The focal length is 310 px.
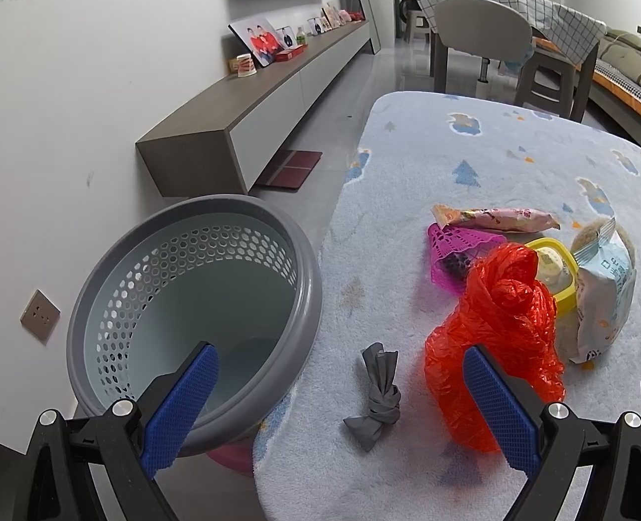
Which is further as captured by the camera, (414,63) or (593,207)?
(414,63)

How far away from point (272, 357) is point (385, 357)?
0.237ft

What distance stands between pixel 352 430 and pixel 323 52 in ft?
4.85

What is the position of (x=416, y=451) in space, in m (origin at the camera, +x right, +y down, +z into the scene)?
(0.058, 0.119, 0.156)

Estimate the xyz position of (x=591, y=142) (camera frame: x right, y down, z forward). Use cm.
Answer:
(50.9, -22.7, 37.5)

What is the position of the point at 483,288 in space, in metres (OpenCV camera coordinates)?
(0.075, 0.013, 0.126)

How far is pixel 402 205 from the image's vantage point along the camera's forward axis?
11.87 inches

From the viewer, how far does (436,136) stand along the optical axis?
1.291 ft

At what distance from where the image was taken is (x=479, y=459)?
143mm

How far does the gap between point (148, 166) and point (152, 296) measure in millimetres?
588

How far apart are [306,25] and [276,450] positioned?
211.0cm

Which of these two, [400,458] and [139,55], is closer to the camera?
[400,458]

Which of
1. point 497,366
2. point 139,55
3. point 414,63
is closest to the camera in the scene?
point 497,366

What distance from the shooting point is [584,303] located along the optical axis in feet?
0.50

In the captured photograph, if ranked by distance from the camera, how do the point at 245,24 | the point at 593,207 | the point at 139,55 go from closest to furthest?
1. the point at 593,207
2. the point at 139,55
3. the point at 245,24

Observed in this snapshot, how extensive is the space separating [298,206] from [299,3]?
1.53 metres

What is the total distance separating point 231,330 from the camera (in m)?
0.45

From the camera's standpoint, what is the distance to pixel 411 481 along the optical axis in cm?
14.4

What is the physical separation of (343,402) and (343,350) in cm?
3.9

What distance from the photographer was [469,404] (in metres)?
0.14

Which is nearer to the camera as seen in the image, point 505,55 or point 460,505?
point 460,505

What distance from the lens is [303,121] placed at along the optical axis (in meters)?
1.47

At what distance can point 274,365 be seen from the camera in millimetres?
186
